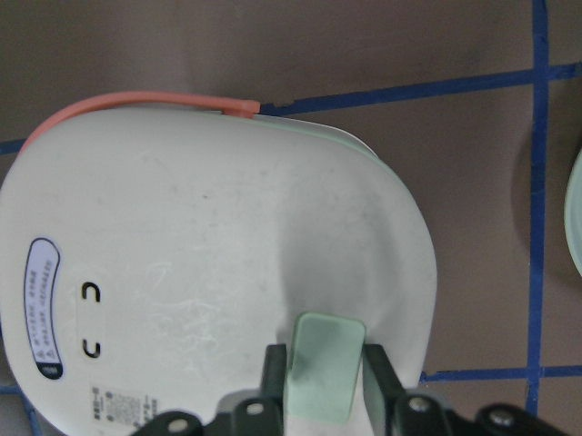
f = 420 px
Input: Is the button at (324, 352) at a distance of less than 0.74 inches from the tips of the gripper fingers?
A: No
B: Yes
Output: B: Yes
